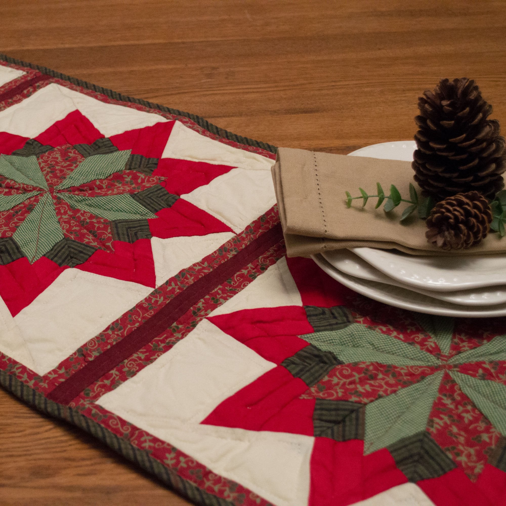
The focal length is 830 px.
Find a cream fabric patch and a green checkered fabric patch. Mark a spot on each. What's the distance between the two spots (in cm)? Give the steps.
Cream fabric patch: at (189, 377), depth ~ 74.9 cm
Green checkered fabric patch: at (369, 346), depth ~ 77.1 cm
Offset across the image ~ 16.6 cm
Depth offset = 77.1 - 74.9 = 2.2 cm
Total distance = sqrt(offset across the image**2 + depth offset**2) = sqrt(16.6**2 + 2.2**2) = 16.7 cm
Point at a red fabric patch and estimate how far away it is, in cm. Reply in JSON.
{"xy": [366, 381], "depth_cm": 74.1}
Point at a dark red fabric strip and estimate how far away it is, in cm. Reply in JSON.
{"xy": [162, 318], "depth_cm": 81.1}
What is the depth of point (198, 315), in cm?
81.2
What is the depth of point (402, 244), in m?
0.764
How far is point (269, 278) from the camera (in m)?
0.843
